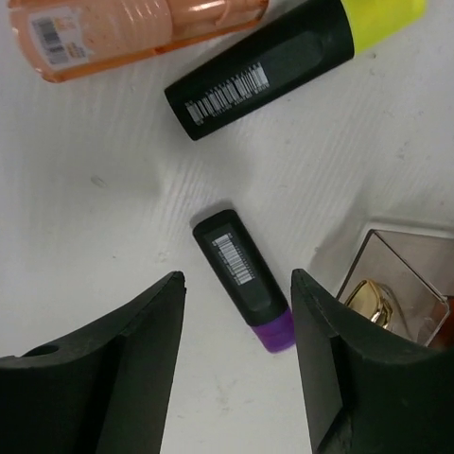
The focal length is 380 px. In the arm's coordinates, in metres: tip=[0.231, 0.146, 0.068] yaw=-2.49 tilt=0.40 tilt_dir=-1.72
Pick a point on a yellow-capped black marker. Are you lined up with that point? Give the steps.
Yellow-capped black marker: at (319, 35)
Spot straight below the gripper: (217, 229)
Offset right in the picture ≈ 0.043 m
Offset up in the picture ≈ 0.081 m
Picture right, in the arm's axes = (cos(yaw), sin(yaw)) = (cos(-2.49), sin(-2.49)) = (-0.795, -0.606)
Picture up, in the arm's axes = (-sin(yaw), cos(yaw)) = (0.606, -0.795)
Move = offset right × picture right + offset up × picture up = 0.043 × (-0.795, -0.606) + 0.081 × (0.606, -0.795) = (0.015, -0.090) m
Goal = tip + move = (0.231, 0.146) + (0.015, -0.090) = (0.246, 0.056) m
Length of the move = √(0.015² + (-0.090)²) = 0.091 m
Lined up (within 0.02 m)? 0.091 ≥ 0.02, so no
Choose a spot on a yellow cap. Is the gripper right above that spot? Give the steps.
Yellow cap: at (375, 19)
Spot straight below the gripper: (217, 229)
Offset right in the picture ≈ 0.064 m
Offset up in the picture ≈ 0.086 m
Picture right, in the arm's axes = (cos(yaw), sin(yaw)) = (cos(-2.49), sin(-2.49)) = (-0.795, -0.606)
Picture up, in the arm's axes = (-sin(yaw), cos(yaw)) = (0.606, -0.795)
Move = offset right × picture right + offset up × picture up = 0.064 × (-0.795, -0.606) + 0.086 × (0.606, -0.795) = (0.001, -0.107) m
Goal = tip + move = (0.231, 0.146) + (0.001, -0.107) = (0.232, 0.039) m
Length of the move = √(0.001² + (-0.107)²) = 0.107 m
Lined up (within 0.02 m)? 0.107 ≥ 0.02, so no
